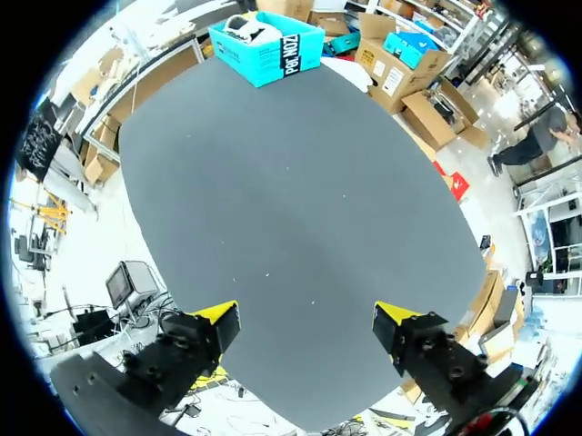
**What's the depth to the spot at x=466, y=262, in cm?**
37.2 centimetres

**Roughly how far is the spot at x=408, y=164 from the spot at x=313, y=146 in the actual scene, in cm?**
23.6 centimetres

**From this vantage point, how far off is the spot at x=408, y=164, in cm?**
39.5 centimetres

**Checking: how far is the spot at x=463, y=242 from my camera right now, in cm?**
37.9 centimetres

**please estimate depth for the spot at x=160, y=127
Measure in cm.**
37.1 centimetres

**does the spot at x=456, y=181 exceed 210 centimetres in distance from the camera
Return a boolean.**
false

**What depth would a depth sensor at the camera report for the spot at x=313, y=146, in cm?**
38.1 centimetres

